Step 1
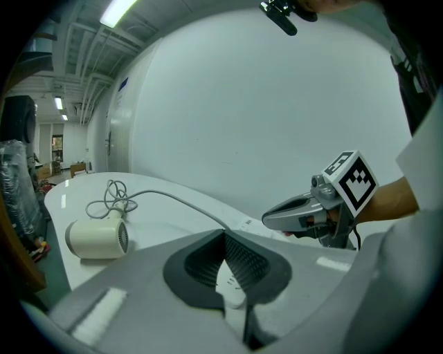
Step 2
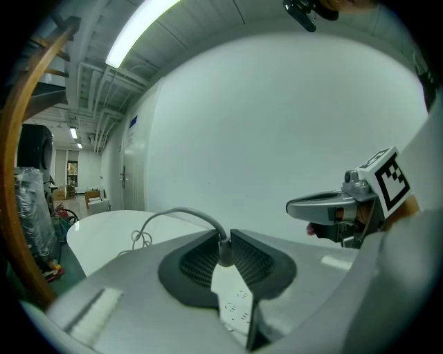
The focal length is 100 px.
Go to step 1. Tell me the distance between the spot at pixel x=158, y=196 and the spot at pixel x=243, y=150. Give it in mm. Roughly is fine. 388 mm
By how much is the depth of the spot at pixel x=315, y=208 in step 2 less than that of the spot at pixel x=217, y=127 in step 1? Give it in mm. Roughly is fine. 315 mm
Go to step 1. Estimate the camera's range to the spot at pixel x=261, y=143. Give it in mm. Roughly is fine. 375 mm
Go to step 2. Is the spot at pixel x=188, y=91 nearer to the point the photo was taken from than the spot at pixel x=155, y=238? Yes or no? no
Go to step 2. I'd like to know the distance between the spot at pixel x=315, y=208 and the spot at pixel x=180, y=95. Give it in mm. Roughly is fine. 953 mm
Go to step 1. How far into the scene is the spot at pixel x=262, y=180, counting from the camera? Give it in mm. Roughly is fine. 396 mm
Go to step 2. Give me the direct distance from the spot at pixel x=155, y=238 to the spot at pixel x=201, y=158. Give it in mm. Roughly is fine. 449 mm
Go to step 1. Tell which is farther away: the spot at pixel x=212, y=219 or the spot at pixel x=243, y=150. the spot at pixel x=243, y=150
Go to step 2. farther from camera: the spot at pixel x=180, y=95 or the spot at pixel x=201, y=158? the spot at pixel x=180, y=95
